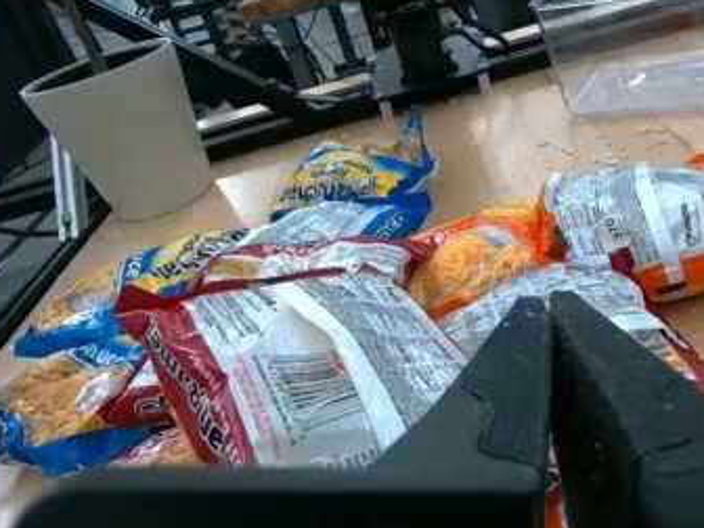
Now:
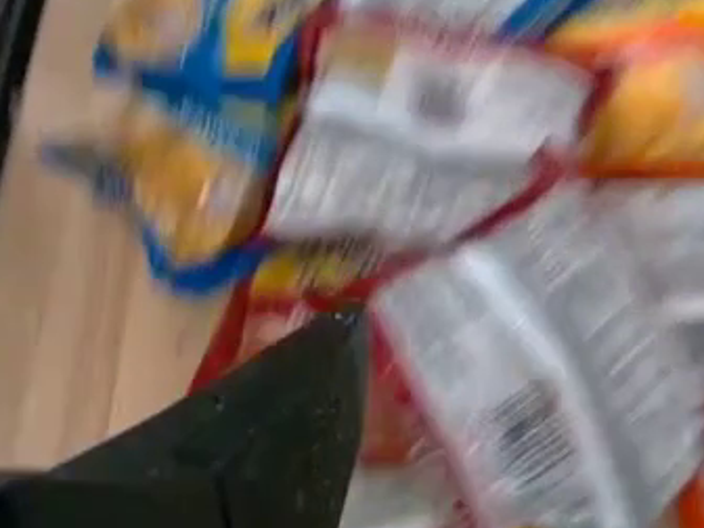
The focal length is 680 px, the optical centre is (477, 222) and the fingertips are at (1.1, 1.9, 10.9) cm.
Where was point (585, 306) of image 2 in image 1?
[379, 316]
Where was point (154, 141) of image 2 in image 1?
[49, 374]
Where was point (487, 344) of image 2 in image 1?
[274, 318]
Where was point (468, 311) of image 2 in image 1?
[263, 303]
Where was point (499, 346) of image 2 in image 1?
[287, 319]
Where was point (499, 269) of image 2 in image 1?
[298, 286]
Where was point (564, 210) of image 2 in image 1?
[372, 278]
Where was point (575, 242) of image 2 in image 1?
[377, 292]
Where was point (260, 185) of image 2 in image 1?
[131, 372]
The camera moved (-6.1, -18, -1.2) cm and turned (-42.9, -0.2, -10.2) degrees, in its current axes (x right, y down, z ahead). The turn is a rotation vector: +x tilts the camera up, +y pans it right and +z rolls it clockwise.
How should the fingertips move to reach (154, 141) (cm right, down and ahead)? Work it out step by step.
In image 1: (49, 374)
Lens distortion: small
Corrected for the turn = (49, 374) rotated by (42.9, 0.2, 10.2) degrees = (4, -275)
Parallax in y = -275 - 141 = -416 px
Pixels from centre = -275 - 222 = -497 px
Depth = (focal length * move down - pixels from centre * move ahead) / parallax = (680 * (-18) - (-497) * (-1.2)) / (-416) = (-12240 - 596.4) / (-416) = -12836.4 / (-416) = 30.9 cm
Right of the camera ~ -14.8 cm
Down from the camera ~ -3.7 cm
From the fingertips = (right, down, depth) - fingertips = (-14.8, -3.7, 30.9) - (1.1, 1.9, 10.9) = (-15.9, -5.6, 20.0) cm
Would the fingertips close on that exact spot? no
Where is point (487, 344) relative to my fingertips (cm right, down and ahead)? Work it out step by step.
In image 1: (274, 318)
Lens distortion: small
Corrected for the turn = (274, 318) rotated by (42.9, 0.2, 10.2) degrees = (267, -301)
Parallax in y = -301 - 344 = -645 px
Pixels from centre = -301 - 222 = -523 px
Depth = (focal length * move down - pixels from centre * move ahead) / parallax = (680 * (-18) - (-523) * (-1.2)) / (-645) = (-12240 - 627.6) / (-645) = -12867.6 / (-645) = 19.9 cm
Right of the camera = (x - centre x) * depth / focal length = (487 - 477) * 19.9 / 680 = 0.3 cm
Down from the camera = (y - centre y) * depth / focal length = (344 - 222) * 19.9 / 680 = 3.6 cm
From the fingertips = (right, down, depth) - fingertips = (0.3, 3.6, 19.9) - (1.1, 1.9, 10.9) = (-0.8, 1.7, 9.0) cm
Would the fingertips close on that exact spot? no
